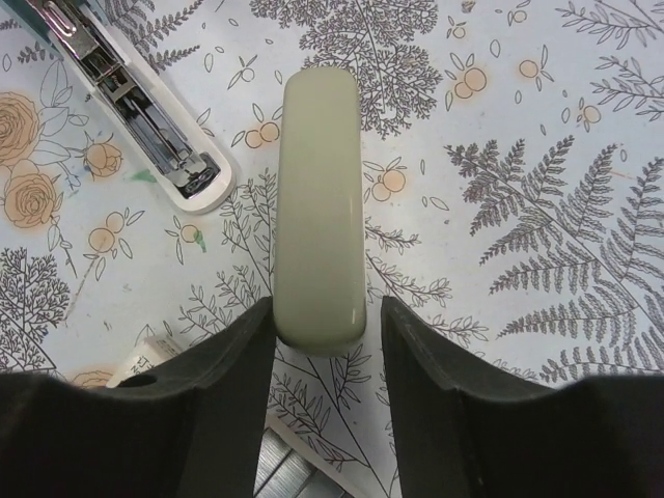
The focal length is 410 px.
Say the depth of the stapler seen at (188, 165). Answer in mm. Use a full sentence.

The stapler seen at (188, 165) has a depth from the camera of 162 mm.

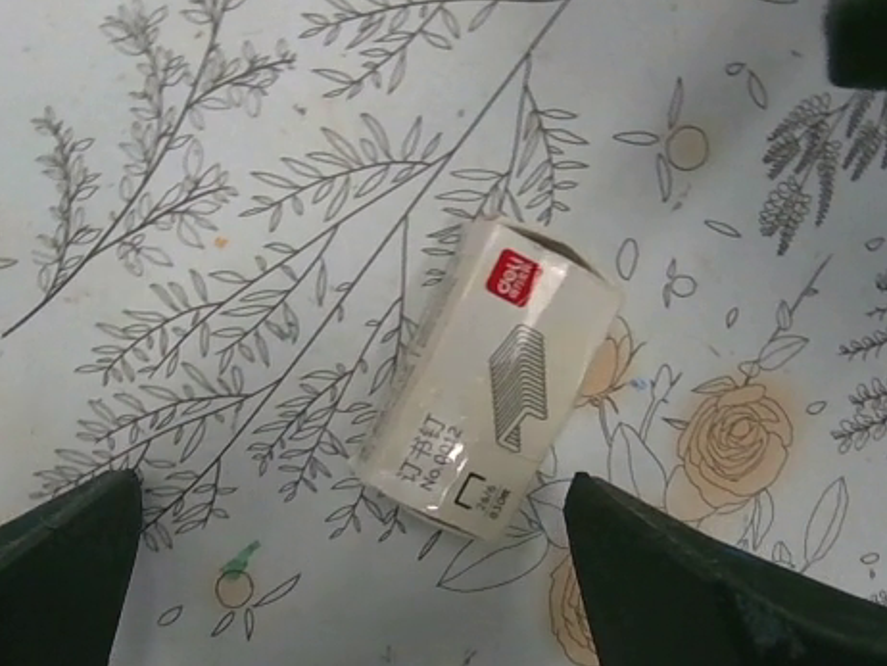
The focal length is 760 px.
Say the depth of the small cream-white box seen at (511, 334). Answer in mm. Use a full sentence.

The small cream-white box seen at (511, 334) has a depth from the camera of 138 mm.

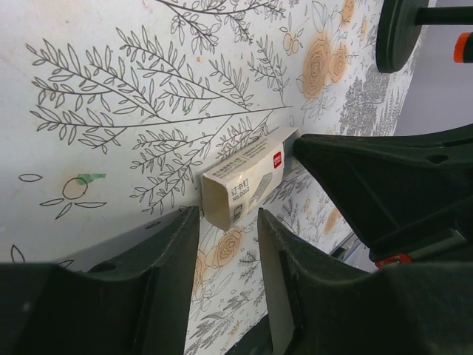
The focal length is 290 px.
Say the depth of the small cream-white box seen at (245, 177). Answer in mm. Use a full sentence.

The small cream-white box seen at (245, 177) has a depth from the camera of 147 mm.

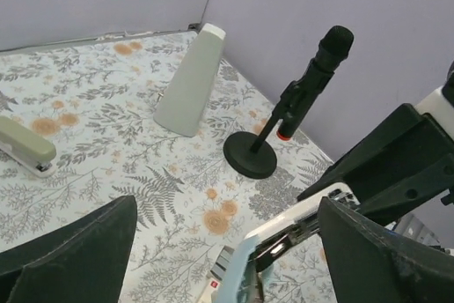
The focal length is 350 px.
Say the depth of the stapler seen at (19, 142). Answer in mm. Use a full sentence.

The stapler seen at (19, 142) has a depth from the camera of 463 mm.

